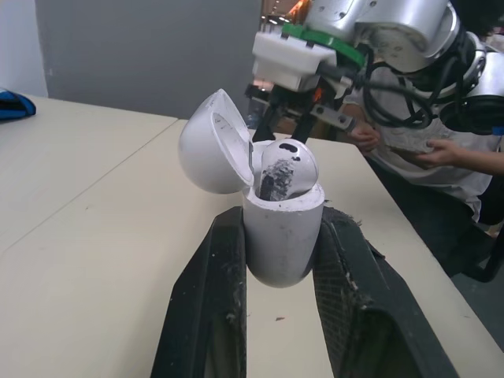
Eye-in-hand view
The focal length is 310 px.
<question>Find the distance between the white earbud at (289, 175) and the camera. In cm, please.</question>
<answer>7 centimeters.</answer>
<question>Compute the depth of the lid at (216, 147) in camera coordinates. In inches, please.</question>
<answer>3 inches.</answer>
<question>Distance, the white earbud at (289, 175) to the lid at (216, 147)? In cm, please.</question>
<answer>2 centimeters.</answer>
